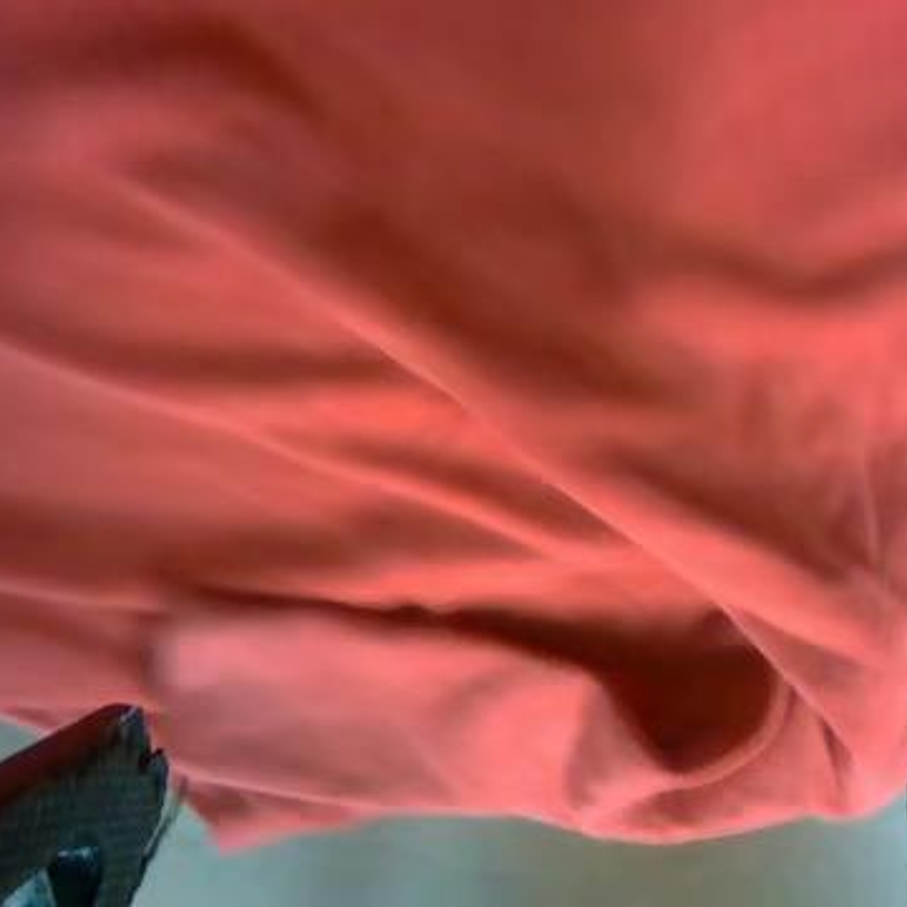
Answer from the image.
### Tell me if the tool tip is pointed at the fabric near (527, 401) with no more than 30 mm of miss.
Yes.

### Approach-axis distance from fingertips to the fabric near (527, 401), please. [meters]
Depth-wise, along the approach, the fabric near (527, 401) lies in front of the fingers by 0.075 m.

